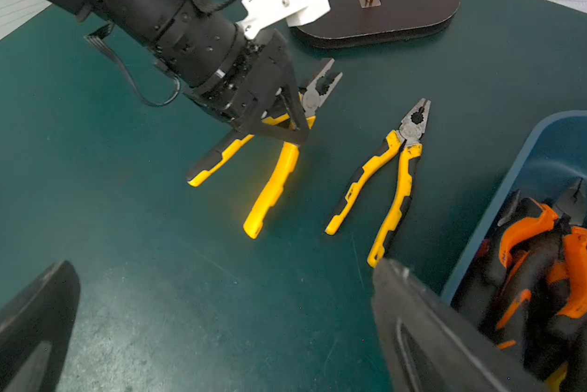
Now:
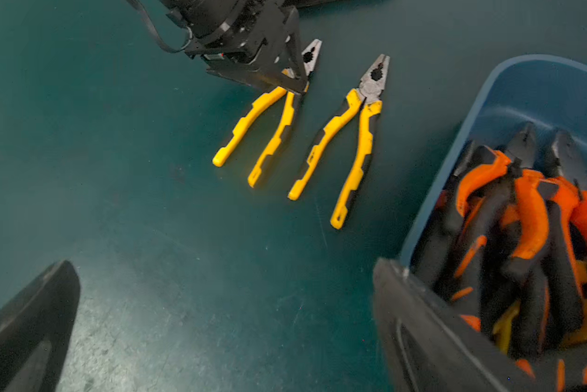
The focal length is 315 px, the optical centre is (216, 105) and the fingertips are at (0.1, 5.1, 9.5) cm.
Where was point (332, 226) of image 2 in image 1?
[368, 264]
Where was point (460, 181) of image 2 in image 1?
[503, 232]
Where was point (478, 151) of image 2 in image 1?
[523, 203]
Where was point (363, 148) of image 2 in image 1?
[402, 190]
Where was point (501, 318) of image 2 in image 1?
[548, 380]
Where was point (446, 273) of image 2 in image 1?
[488, 323]
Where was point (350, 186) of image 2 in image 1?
[388, 227]
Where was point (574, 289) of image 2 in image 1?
out of view
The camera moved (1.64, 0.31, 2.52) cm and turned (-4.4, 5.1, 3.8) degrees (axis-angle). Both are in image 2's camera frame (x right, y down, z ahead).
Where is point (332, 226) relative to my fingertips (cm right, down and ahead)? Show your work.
Same point in image 1: (368, 264)
Lens distortion: small
Corrected for the turn = (368, 264) rotated by (4.4, -5.1, -3.8) degrees = (339, 221)
Shift in x = 339 - 332 = 7 px, too small to triangulate
Depth: about 28.3 cm
Right of the camera: about 10.4 cm
Down from the camera: about 10.1 cm
Offset = (right, down, depth) - fingertips = (10.4, 10.1, 28.3) - (0.1, 5.1, 9.5) = (10.3, 5.0, 18.8) cm
Between the fingers? no
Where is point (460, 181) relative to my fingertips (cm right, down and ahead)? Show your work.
Same point in image 1: (503, 232)
Lens distortion: small
Corrected for the turn = (503, 232) rotated by (4.4, -5.1, -3.8) degrees = (456, 180)
Shift in x = 456 - 460 = -4 px, too small to triangulate
Depth: about 23.0 cm
Right of the camera: about 17.8 cm
Down from the camera: about 5.2 cm
Offset = (right, down, depth) - fingertips = (17.8, 5.2, 23.0) - (0.1, 5.1, 9.5) = (17.7, 0.1, 13.5) cm
Between the fingers? no
